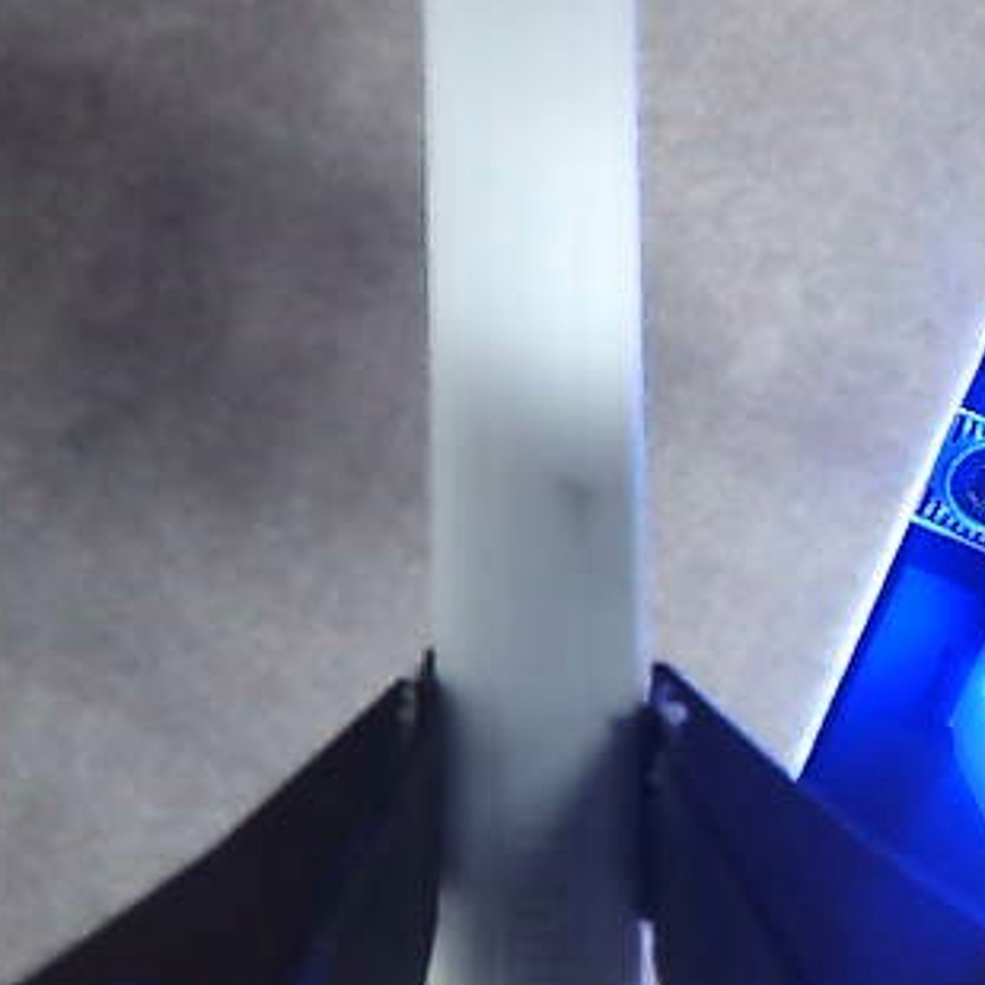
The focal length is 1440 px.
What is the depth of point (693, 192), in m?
0.243
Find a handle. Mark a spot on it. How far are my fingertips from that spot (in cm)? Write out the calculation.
Where the fingertips would meet: pixel (539, 715), depth ≈ 13.3 cm
Handle: pixel (533, 294), depth ≈ 11.6 cm
Forward = object depth − fingertip depth = 11.6 − 13.3 = -1.7 cm
Right of the fingertips ≈ 0.0 cm
Down from the fingertips ≈ -3.7 cm
Total distance = √(forward² + right² + down²) = √((-1.7)² + 0.0² + (-3.7)²) = 4.1 cm
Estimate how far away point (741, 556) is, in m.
0.243
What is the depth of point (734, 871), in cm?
9.4
